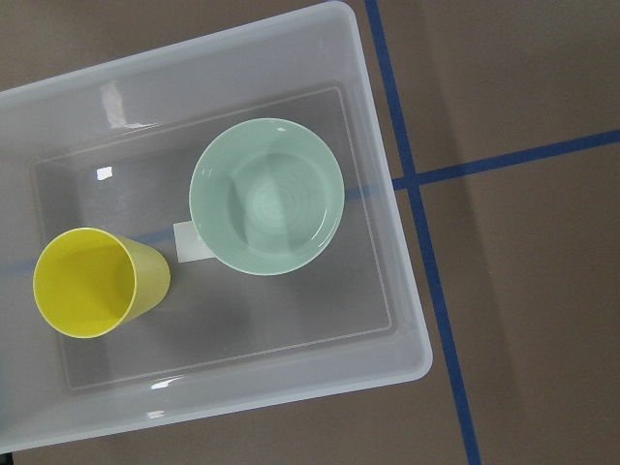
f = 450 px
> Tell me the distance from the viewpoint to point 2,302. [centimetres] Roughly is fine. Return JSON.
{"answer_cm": 37}
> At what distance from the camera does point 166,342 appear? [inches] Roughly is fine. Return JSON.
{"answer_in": 15}
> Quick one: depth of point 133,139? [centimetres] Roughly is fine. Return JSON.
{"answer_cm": 41}
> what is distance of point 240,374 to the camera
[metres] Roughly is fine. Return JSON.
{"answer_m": 0.37}
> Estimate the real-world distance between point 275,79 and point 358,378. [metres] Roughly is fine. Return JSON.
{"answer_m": 0.24}
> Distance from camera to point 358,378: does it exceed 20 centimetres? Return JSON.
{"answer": true}
